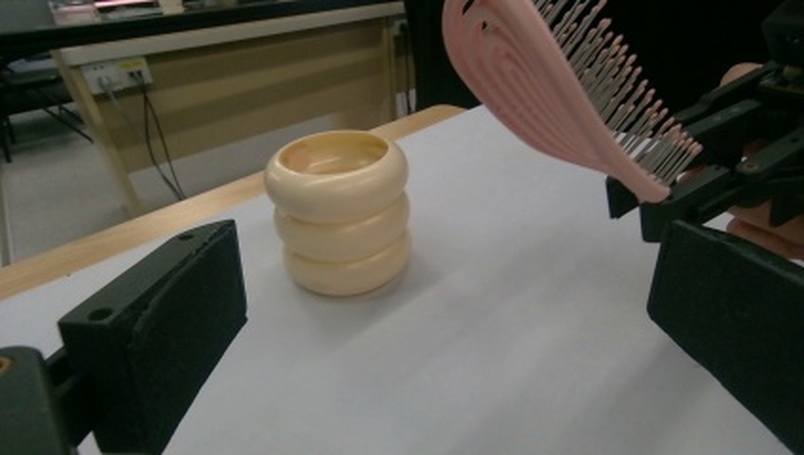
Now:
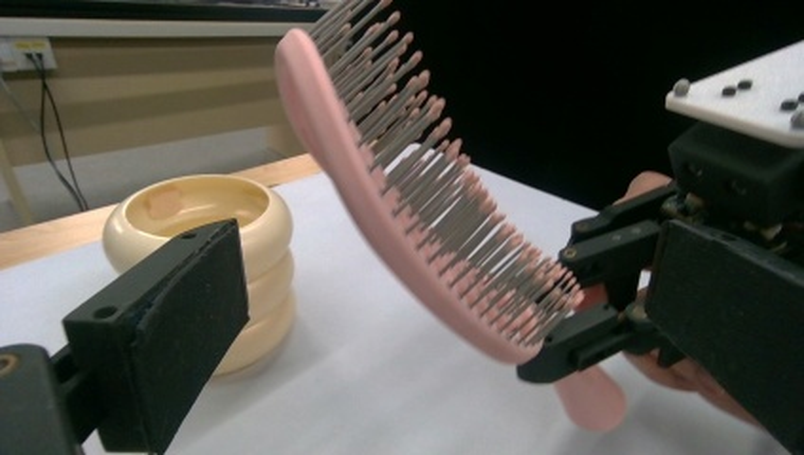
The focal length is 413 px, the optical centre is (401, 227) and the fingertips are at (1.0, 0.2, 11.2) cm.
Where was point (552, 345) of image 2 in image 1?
[672, 203]
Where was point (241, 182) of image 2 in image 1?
[362, 136]
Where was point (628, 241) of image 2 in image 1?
[729, 119]
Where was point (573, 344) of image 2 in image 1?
[691, 200]
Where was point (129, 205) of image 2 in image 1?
[279, 158]
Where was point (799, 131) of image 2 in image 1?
out of view
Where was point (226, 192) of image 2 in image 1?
[346, 146]
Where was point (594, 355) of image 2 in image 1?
[711, 207]
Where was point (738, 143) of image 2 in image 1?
out of view
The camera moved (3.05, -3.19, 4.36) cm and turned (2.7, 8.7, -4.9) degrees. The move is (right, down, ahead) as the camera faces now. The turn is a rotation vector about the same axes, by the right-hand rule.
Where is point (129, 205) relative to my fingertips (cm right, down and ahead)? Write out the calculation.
Match in image 1: (279, 158)
Lens distortion: small
Without the rotation = (279, 158) rotated by (-2.7, -8.7, 4.9) degrees = (214, 161)
Parallax in x = 214 − 129 = 85 px
Pixels from centre = 214 − 401 = -187 px
Depth = (focal length × move right − pixels from centre × move ahead) ÷ parallax = (413 × 3.05 − (-187) × 4.36) ÷ 85 = (1259.65 − (-815.32)) ÷ 85 = 2074.97 ÷ 85 = 24.4 cm
Right of the camera ≈ -16.2 cm
Down from the camera ≈ -1.3 cm
Offset = (right, down, depth) − fingertips = (-16.2, -1.3, 24.4) − (1.0, 0.2, 11.2) = (-17.2, -1.5, 13.2) cm
Is that point where the fingertips would close? no
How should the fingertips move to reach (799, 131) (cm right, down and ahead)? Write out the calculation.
Match in image 1: out of view, so can't triangulate
Depth ≈ 13.5 cm
Right of the camera = (x − centre x) × depth ÷ focal length = (799 − 401) × 13.5 ÷ 413 = 13.0 cm
Down from the camera = (y − centre y) × depth ÷ focal length = (131 − 227) × 13.5 ÷ 413 = -3.1 cm
Offset = (right, down, depth) − fingertips = (13.0, -3.1, 13.5) − (1.0, 0.2, 11.2) = (12.0, -3.3, 2.3) cm
Is that point where the fingertips would close? no
